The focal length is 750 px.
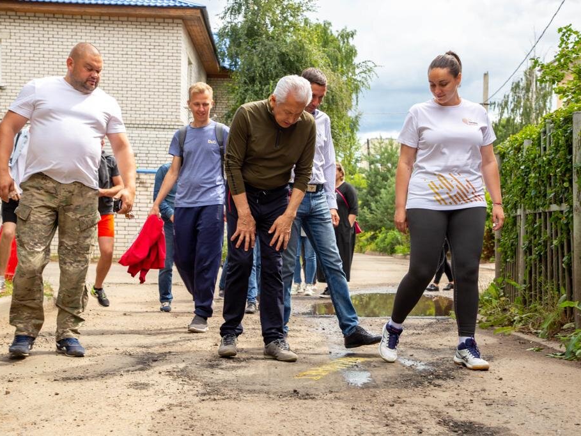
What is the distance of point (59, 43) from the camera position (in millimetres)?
20307

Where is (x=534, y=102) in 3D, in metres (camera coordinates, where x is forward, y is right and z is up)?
(31.34, 10.21, 4.84)

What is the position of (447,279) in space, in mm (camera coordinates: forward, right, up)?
(12478, 2621, -1018)

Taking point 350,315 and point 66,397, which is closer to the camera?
point 66,397

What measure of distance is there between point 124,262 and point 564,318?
423 cm

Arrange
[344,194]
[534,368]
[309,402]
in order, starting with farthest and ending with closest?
[344,194]
[534,368]
[309,402]

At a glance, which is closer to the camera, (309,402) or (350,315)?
(309,402)

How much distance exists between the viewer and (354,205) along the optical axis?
35.3 ft

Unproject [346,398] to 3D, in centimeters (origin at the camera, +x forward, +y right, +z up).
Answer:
(392, 29, -95)

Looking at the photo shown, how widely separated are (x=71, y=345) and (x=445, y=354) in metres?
2.61

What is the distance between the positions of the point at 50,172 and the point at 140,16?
1603cm

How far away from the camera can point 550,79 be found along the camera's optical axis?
10669 mm

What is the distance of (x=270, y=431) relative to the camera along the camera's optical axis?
3296 mm

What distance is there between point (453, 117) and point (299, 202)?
3.89 ft

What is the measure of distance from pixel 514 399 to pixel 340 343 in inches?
78.9

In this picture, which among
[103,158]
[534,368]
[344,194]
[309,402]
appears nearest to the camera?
[309,402]

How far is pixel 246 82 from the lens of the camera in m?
23.9

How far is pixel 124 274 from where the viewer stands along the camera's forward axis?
13.2m

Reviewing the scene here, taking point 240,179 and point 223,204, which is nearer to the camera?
point 240,179

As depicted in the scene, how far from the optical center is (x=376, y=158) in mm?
40761

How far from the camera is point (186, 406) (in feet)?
12.1

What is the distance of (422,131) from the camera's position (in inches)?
199

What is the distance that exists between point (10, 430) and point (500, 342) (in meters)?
3.96
